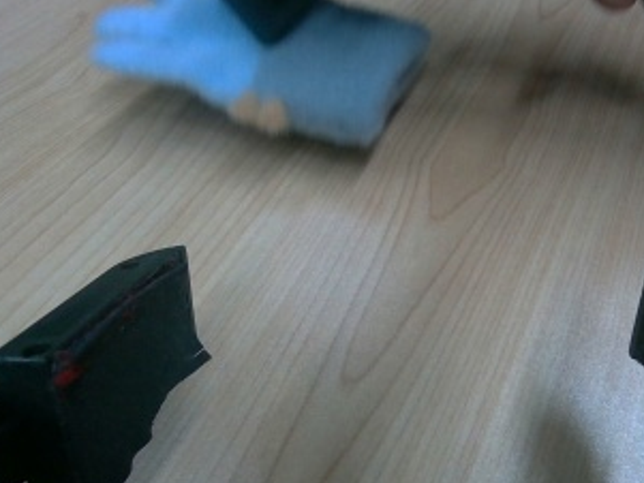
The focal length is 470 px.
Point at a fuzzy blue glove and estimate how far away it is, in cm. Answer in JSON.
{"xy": [317, 86], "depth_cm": 15.5}
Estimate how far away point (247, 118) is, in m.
0.159
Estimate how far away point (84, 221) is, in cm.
15.9
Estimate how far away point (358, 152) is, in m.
0.168
